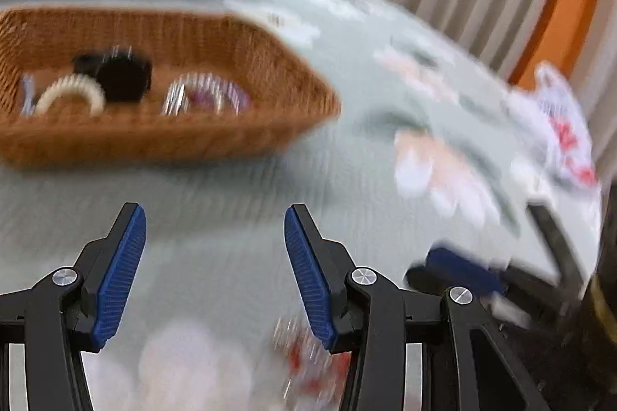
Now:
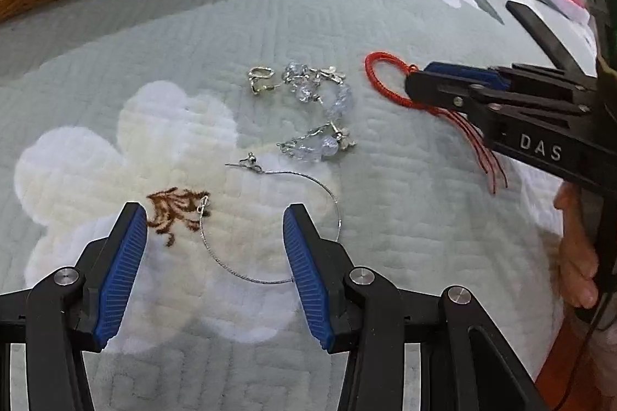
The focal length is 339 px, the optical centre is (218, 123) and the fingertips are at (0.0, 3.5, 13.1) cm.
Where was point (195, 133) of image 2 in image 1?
[212, 390]
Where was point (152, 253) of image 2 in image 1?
out of view
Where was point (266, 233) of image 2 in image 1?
out of view
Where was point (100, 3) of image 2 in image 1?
[135, 191]
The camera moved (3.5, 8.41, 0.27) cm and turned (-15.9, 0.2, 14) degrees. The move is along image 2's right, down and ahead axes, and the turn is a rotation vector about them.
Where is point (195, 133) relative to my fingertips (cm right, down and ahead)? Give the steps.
Same point in image 1: (212, 390)
Lens distortion: too large to triangulate
Depth ≈ 16.2 cm
Right of the camera = (x − centre x) × depth ÷ focal length = (195 − 218) × 16.2 ÷ 339 = -1.1 cm
Down from the camera = (y − centre y) × depth ÷ focal length = (133 − 123) × 16.2 ÷ 339 = 0.5 cm
From the fingertips = (right, down, depth) − fingertips = (-1.1, 0.5, 16.2) − (0.0, 3.5, 13.1) = (-1.1, -3.0, 3.1) cm
Between the fingers? no
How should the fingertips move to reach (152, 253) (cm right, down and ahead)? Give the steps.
Same point in image 1: out of view, so can't triangulate
Depth ≈ 12.4 cm
Right of the camera ≈ -2.6 cm
Down from the camera ≈ 5.1 cm
From the fingertips = (right, down, depth) − fingertips = (-2.6, 5.1, 12.4) − (0.0, 3.5, 13.1) = (-2.6, 1.6, -0.7) cm
Between the fingers? maybe
